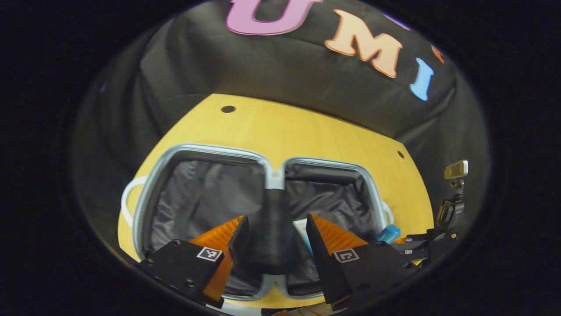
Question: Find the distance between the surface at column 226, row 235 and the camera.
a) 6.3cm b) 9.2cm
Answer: b) 9.2cm

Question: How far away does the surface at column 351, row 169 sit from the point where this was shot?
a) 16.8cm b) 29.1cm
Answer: b) 29.1cm

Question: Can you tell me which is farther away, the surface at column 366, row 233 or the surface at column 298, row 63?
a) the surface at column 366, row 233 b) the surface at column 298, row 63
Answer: b) the surface at column 298, row 63

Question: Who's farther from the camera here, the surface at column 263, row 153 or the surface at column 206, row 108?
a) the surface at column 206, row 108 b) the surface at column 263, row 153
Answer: a) the surface at column 206, row 108

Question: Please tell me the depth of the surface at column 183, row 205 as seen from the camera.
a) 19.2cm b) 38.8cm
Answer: a) 19.2cm

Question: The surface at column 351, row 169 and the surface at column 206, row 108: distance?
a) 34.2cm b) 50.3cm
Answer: b) 50.3cm

